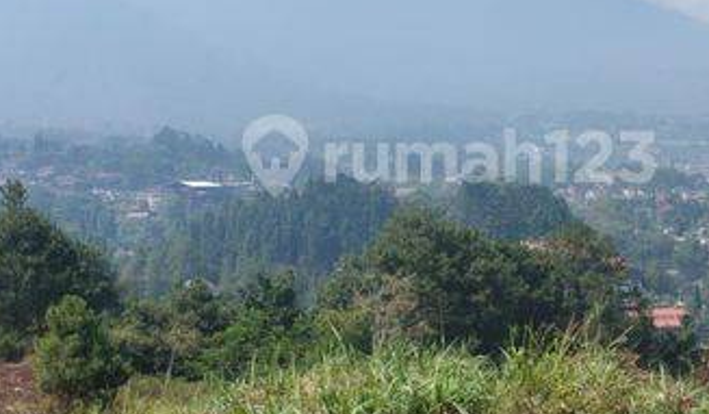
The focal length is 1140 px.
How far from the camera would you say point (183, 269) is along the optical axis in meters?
75.9

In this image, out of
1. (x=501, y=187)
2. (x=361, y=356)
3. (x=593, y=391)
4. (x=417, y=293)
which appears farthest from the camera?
(x=501, y=187)

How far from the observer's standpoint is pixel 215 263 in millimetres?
78664

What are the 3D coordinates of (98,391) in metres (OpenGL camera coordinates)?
(-3.48, -2.51, -16.13)

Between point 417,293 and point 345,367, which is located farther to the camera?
point 417,293

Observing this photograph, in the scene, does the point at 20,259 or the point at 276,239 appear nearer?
the point at 20,259

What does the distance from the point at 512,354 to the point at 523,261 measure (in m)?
28.6

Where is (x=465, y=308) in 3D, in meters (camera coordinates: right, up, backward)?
(3.06, -2.80, -31.50)

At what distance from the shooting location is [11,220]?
110 feet

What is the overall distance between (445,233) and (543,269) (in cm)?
315

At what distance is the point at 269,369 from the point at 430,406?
47.2 inches

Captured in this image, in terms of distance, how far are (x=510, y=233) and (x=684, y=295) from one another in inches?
536

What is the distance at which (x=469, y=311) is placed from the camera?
31.3m

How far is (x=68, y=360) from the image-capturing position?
17.6 meters

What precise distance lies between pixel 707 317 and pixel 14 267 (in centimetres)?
2921

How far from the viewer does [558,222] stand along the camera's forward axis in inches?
2756

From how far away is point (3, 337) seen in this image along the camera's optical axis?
31404mm

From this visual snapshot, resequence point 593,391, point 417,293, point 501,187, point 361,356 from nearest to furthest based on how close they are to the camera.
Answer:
point 593,391
point 361,356
point 417,293
point 501,187

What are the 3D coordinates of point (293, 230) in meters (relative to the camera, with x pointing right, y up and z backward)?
(-4.15, -1.63, -80.34)

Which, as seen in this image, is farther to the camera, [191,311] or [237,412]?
[191,311]

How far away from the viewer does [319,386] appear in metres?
5.79

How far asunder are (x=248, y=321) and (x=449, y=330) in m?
5.16

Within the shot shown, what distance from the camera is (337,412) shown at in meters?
5.44
